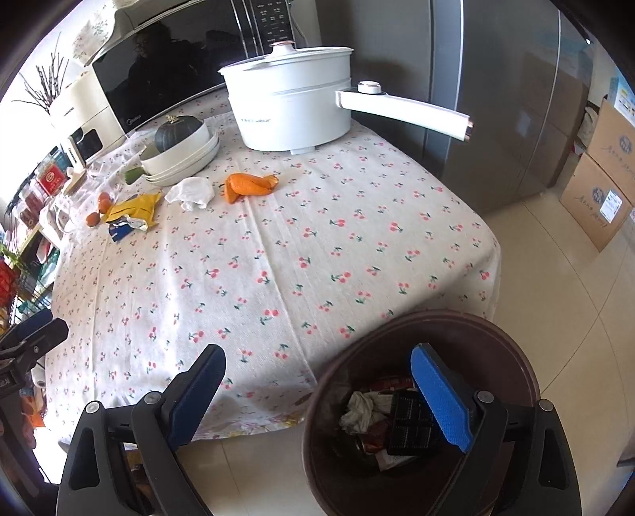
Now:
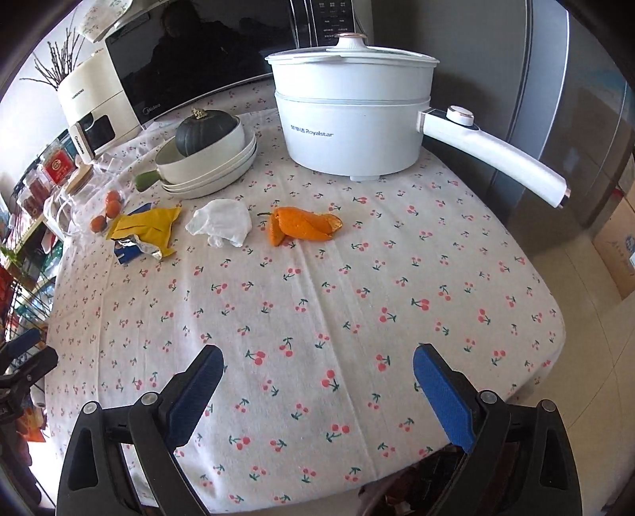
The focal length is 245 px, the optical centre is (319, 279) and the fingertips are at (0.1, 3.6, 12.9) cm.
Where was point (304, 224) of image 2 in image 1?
[249, 183]
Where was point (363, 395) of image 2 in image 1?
[288, 285]
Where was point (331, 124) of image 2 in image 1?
[269, 112]
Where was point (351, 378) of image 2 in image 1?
[279, 274]
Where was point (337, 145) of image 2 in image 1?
[276, 127]
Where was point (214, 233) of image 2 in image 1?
[185, 199]
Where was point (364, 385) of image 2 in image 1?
[289, 278]
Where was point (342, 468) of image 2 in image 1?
[272, 345]
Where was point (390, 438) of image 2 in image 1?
[312, 317]
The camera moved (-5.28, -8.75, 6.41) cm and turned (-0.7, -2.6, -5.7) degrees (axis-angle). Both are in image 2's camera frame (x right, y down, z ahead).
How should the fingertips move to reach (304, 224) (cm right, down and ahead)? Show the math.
Match in image 1: (249, 183)
Lens distortion: too large to triangulate
Depth by eye ≈ 24.0 cm
Right of the camera = (x - centre x) · depth / focal length = (304 - 319) · 24.0 / 245 = -1.5 cm
Down from the camera = (y - centre y) · depth / focal length = (224 - 279) · 24.0 / 245 = -5.4 cm
Offset = (right, down, depth) - fingertips = (-1.5, -5.4, 24.0) - (0.1, 3.6, 12.9) = (-1.6, -9.0, 11.1) cm
Would closing now pinch that exact spot? no
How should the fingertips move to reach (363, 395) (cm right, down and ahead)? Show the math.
Match in image 1: (288, 285)
Lens distortion: too large to triangulate
Depth by eye ≈ 17.0 cm
Right of the camera ≈ 3.4 cm
Down from the camera ≈ 8.8 cm
Offset = (right, down, depth) - fingertips = (3.4, 8.8, 17.0) - (0.1, 3.6, 12.9) = (3.3, 5.2, 4.1) cm
Would closing now pinch that exact spot? no
